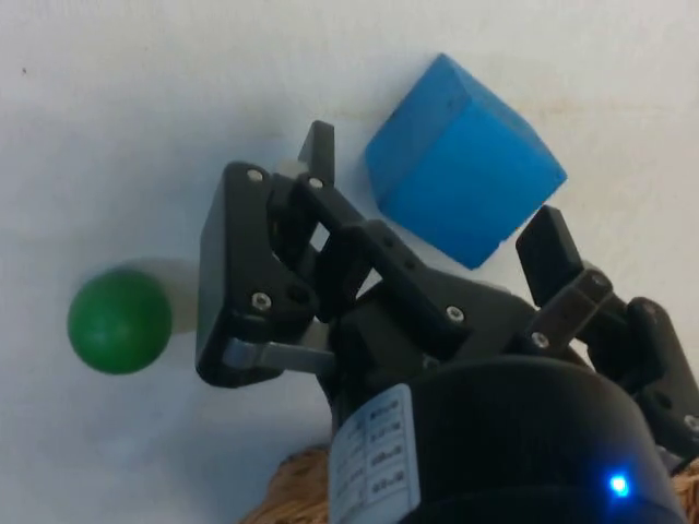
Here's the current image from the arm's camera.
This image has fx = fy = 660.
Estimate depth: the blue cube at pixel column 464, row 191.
22.4 cm
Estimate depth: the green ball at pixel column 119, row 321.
26.8 cm
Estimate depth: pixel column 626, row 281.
32.5 cm
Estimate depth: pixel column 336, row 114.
26.4 cm
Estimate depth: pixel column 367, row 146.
27.2 cm
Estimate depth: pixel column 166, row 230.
28.8 cm
